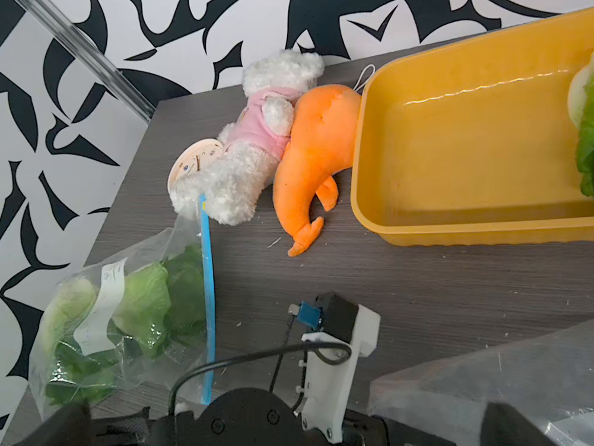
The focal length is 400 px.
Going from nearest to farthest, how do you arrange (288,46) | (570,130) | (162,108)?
1. (570,130)
2. (288,46)
3. (162,108)

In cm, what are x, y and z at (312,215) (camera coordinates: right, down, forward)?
(2.1, -1.1, 56.4)

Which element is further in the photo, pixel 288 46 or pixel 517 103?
pixel 288 46

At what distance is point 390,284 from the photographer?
1.542ft

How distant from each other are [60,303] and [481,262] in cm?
57.4

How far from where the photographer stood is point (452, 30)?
59.0 cm

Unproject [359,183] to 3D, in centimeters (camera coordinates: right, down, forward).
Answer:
(7.3, -4.5, 46.2)

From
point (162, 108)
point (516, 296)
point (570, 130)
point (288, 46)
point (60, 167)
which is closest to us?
point (516, 296)

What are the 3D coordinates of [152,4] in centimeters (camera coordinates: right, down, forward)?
(-26.0, -36.7, 69.2)

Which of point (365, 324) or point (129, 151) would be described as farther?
point (129, 151)

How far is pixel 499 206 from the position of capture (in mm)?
443

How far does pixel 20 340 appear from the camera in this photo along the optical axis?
0.74m

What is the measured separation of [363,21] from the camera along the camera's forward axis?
0.61 m

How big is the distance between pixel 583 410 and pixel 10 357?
0.85 meters

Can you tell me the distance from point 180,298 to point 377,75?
0.37m

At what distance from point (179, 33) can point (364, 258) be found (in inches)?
21.18

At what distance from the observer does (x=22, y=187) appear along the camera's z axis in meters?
0.73

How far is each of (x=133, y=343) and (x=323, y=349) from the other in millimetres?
319

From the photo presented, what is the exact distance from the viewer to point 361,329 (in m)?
0.29

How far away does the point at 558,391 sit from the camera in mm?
357

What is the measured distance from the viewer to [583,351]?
0.36 m

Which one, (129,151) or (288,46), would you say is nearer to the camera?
(288,46)
